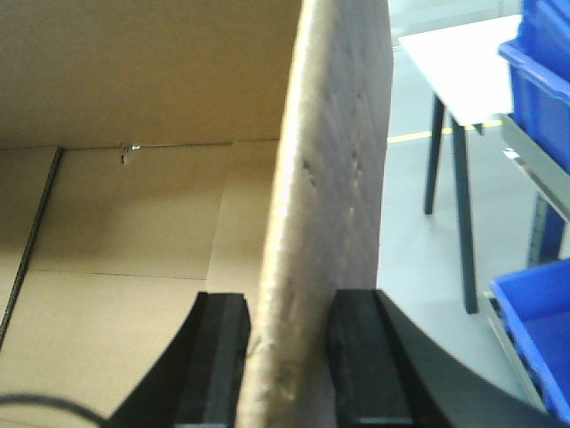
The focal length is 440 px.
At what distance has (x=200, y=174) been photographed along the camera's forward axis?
1.237ft

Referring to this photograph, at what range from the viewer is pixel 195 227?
1.173ft

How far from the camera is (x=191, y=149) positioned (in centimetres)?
38.5

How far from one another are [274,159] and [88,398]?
0.229m

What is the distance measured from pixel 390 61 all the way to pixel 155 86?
0.159m

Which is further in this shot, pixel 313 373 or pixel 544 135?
pixel 544 135

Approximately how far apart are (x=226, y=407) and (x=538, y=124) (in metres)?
0.754

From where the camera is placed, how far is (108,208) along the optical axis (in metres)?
0.391

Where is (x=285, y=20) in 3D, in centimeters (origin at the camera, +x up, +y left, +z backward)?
(9.5, 0.0, -23.4)

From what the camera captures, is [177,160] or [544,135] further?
[544,135]

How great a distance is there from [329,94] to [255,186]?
24.8 cm

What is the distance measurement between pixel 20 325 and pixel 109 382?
4.16 inches

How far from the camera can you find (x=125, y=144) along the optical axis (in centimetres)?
39.7

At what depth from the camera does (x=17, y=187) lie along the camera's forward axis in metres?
0.423

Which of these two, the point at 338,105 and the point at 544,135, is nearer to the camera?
the point at 338,105

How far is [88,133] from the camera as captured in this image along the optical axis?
38.0cm

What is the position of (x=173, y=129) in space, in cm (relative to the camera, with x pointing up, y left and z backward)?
(5.7, 9.0, -35.5)

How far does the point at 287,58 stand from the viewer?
26.4 cm

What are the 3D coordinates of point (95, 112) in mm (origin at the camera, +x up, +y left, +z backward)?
(68, 148, -347)

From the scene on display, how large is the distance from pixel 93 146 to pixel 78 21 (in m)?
0.179

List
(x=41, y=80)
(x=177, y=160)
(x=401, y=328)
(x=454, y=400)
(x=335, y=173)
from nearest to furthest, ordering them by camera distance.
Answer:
1. (x=454, y=400)
2. (x=401, y=328)
3. (x=335, y=173)
4. (x=41, y=80)
5. (x=177, y=160)

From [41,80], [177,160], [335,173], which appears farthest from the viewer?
[177,160]

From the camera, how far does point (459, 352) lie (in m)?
1.289
